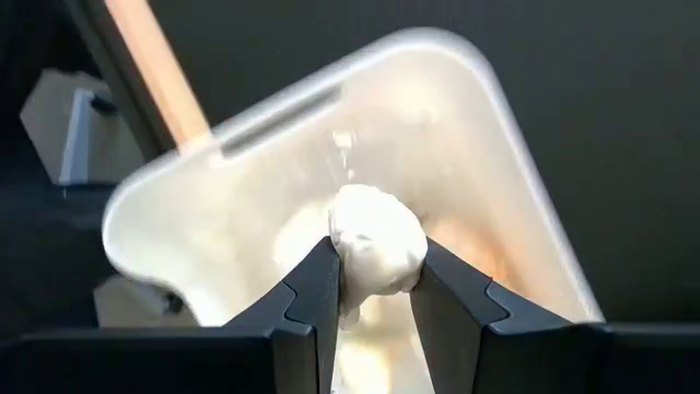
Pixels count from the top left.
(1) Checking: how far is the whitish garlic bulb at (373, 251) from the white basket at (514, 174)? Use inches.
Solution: About 6.0 inches.
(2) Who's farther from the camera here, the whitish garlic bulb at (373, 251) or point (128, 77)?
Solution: Point (128, 77), it's more distant.
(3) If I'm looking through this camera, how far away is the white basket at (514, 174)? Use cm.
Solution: It's 20.8 centimetres away.
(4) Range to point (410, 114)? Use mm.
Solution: 206 millimetres, roughly.
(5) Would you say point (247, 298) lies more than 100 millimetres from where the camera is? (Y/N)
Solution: Y
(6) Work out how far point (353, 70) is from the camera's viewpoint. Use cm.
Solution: Approximately 20.6 centimetres.
